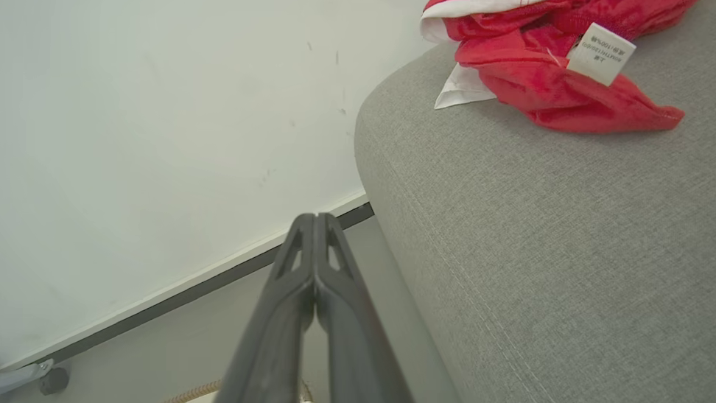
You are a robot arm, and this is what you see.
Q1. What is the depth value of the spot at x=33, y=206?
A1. Close to 616 mm.

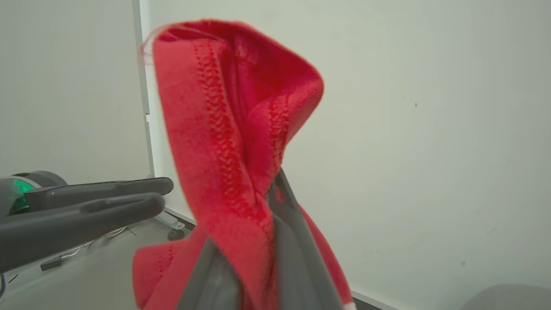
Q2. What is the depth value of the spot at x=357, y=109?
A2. Close to 604 mm.

